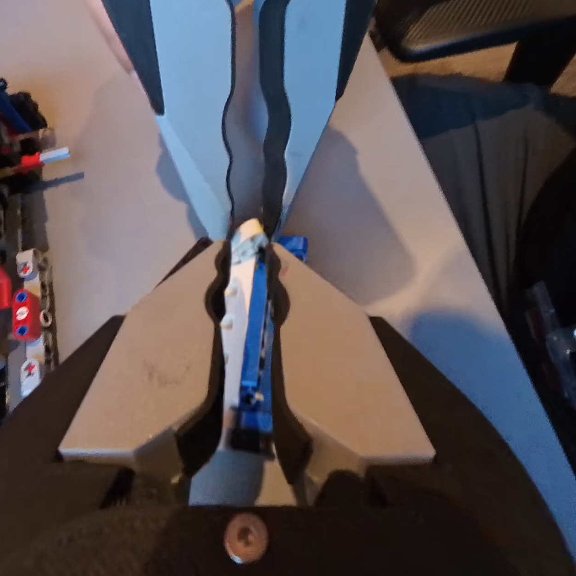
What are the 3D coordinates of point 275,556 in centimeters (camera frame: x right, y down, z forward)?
(-0.2, 3.5, 4.9)

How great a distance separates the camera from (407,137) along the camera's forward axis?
0.213 m

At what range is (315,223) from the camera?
19.3 cm

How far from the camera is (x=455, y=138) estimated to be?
12.87 inches

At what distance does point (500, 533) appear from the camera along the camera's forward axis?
0.058 meters

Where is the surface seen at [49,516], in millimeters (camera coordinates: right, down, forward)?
(-36, 34, 53)

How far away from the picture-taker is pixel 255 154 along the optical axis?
0.681 feet

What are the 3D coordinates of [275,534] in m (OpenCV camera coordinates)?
(-0.002, 0.033, 0.051)

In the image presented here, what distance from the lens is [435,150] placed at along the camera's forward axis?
0.327 metres

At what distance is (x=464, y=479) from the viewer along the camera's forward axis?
0.212 feet

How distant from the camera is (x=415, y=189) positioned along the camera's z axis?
201 mm

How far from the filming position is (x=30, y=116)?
0.189 m
